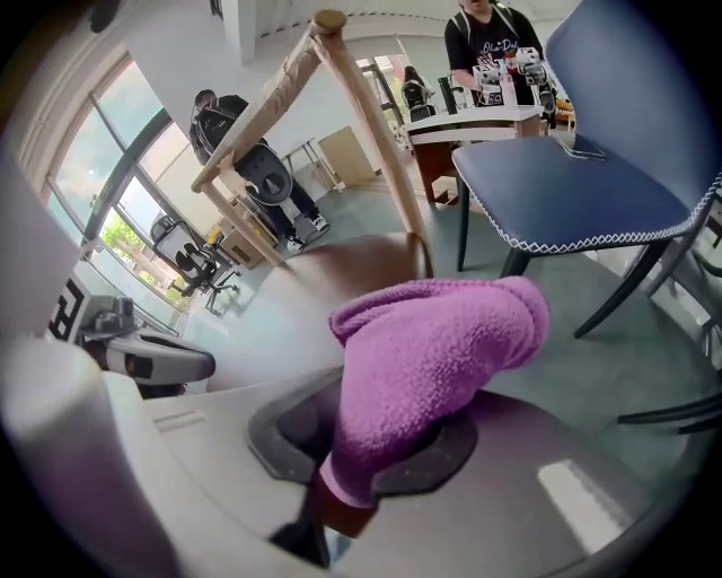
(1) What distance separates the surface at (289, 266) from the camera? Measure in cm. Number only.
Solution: 33.9
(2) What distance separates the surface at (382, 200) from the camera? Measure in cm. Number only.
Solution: 134.8
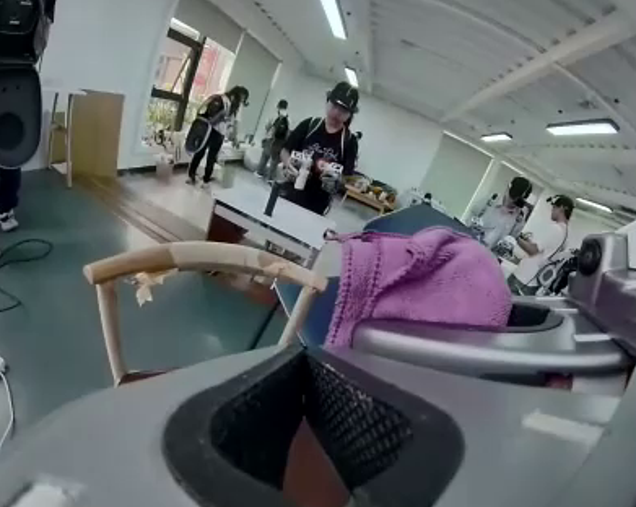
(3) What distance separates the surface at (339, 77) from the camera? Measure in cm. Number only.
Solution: 433.4
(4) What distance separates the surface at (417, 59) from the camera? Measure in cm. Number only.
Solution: 287.2
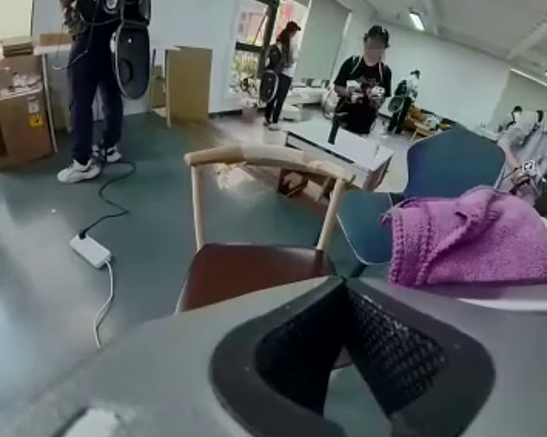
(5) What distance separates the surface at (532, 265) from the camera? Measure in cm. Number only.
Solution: 6.3
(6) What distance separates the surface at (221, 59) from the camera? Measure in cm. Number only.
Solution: 269.6
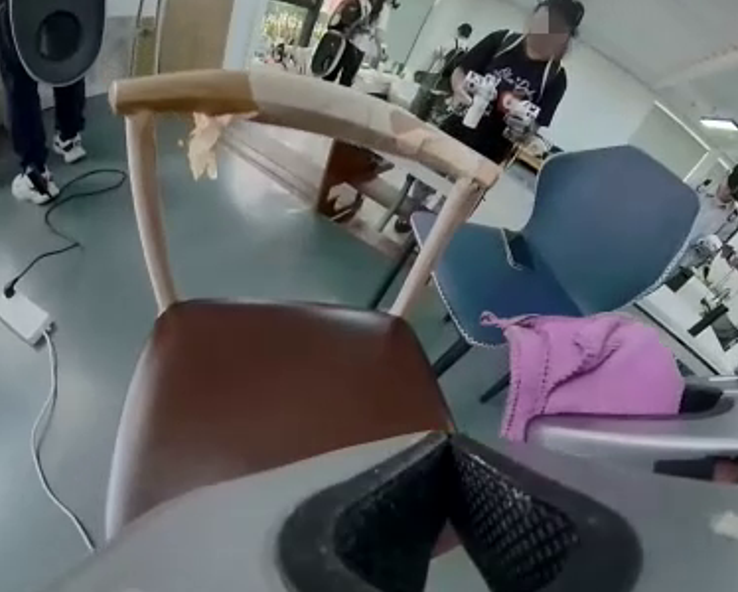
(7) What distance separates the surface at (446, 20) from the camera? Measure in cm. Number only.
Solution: 365.8
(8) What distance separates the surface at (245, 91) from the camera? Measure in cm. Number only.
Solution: 24.8
